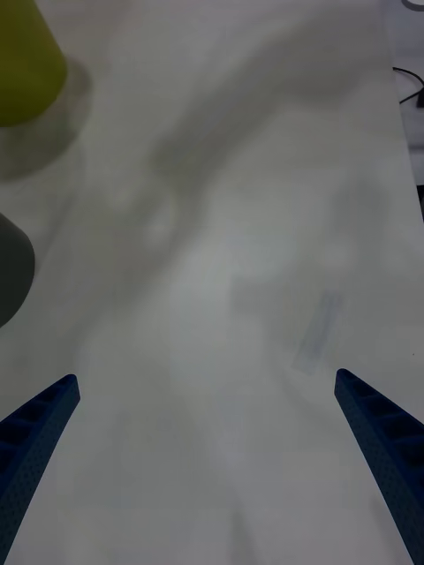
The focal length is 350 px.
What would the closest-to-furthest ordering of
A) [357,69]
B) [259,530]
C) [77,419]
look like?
[259,530] < [77,419] < [357,69]

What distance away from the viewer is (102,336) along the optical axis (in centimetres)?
37.6

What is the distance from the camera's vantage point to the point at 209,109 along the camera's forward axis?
0.44 meters

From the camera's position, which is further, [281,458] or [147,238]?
[147,238]

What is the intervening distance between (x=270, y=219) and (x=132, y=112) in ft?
0.83

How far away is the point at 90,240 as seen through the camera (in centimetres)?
41.6

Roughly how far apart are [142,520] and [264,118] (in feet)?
1.47

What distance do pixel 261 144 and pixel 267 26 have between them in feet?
0.63

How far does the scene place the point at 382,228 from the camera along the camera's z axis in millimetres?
351

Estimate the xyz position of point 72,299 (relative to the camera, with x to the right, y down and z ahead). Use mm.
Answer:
(-158, 18, 397)

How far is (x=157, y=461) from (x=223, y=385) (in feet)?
0.31

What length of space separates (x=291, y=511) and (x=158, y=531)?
0.389ft

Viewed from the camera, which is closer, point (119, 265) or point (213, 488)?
point (213, 488)

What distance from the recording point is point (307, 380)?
0.32 metres

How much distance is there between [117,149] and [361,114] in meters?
0.30

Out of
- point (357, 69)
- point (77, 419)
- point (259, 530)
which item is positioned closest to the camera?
point (259, 530)

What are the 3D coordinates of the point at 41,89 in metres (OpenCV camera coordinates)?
(-0.236, -0.273, 0.481)

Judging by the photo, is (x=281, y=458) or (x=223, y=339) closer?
(x=281, y=458)

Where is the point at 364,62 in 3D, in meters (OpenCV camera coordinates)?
(0.189, -0.273, 0.422)

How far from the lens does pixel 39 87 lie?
47.7 centimetres

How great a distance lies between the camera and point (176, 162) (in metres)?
0.43

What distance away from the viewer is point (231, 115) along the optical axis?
0.43 meters

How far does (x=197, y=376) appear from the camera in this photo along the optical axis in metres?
0.34
